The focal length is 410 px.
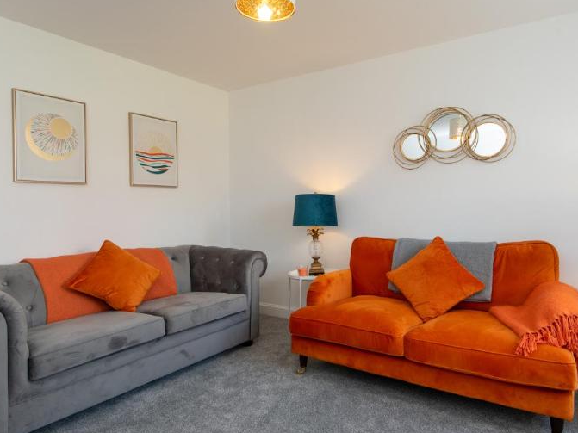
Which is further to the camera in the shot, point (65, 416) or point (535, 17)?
point (535, 17)

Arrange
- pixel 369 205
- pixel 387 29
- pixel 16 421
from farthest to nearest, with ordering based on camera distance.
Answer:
pixel 369 205
pixel 387 29
pixel 16 421

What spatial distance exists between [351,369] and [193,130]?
9.27 ft

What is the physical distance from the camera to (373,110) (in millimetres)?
3661

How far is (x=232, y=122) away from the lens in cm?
472

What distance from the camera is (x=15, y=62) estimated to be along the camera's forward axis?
3027 millimetres

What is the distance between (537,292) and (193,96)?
3.60 meters

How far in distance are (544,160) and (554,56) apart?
0.74 metres

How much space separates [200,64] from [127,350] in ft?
8.35

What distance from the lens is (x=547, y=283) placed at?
96.8 inches

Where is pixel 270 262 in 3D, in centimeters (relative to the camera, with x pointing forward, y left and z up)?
(443, 18, -49)

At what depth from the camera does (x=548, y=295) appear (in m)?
2.19

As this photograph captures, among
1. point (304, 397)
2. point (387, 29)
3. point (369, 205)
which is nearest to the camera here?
point (304, 397)

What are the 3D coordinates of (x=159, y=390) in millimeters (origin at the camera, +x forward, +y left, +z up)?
(2728, 812, -1107)

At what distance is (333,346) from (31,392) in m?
1.65

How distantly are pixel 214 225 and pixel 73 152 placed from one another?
1.64 m

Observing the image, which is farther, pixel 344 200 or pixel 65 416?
pixel 344 200

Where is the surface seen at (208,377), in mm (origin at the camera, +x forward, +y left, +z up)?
(2903, 542, -1101)

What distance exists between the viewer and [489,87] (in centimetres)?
303

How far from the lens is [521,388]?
6.49 ft

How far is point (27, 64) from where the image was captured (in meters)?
3.09

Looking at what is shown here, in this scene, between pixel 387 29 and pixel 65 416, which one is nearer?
pixel 65 416

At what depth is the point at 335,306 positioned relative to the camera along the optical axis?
9.30ft
